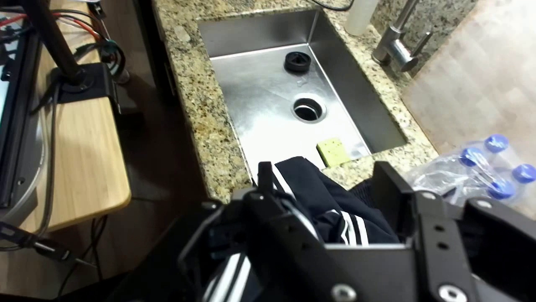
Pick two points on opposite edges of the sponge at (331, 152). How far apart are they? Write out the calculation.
True size: about 7.2 cm
Endpoints: (320, 157), (345, 147)
Apparent size = sqrt((345 - 320)^2 + (157 - 147)^2) = 27 px
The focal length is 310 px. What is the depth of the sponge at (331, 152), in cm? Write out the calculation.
Distance from the camera = focal length * true size / apparent size = 310 * 7.2 / 27 = 82.7 cm
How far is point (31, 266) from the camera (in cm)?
115.6
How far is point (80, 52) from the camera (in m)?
0.569
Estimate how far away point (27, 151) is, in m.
0.430
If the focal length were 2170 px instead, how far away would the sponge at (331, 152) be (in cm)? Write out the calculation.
Distance from the camera = focal length * true size / apparent size = 2170 * 7.2 / 27 = 578.7 cm
